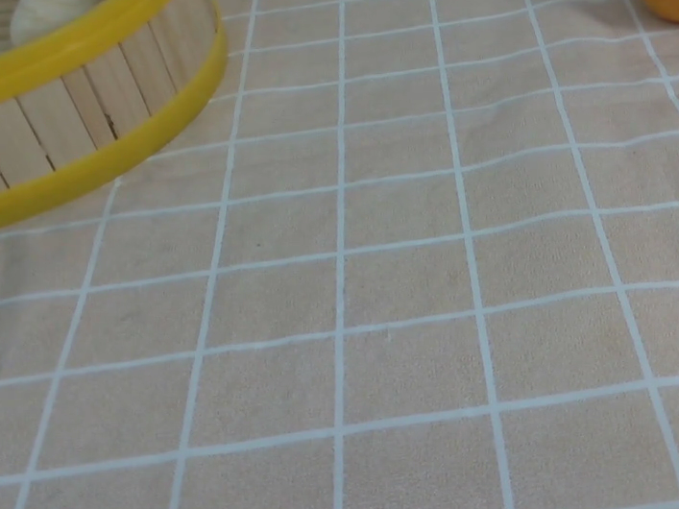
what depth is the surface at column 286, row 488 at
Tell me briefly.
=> Somewhere near 26.1 centimetres.
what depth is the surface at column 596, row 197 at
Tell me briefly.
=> Somewhere near 32.2 centimetres.
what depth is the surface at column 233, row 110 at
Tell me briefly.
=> Somewhere near 41.7 centimetres.
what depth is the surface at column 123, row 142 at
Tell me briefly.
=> Somewhere near 39.0 centimetres.
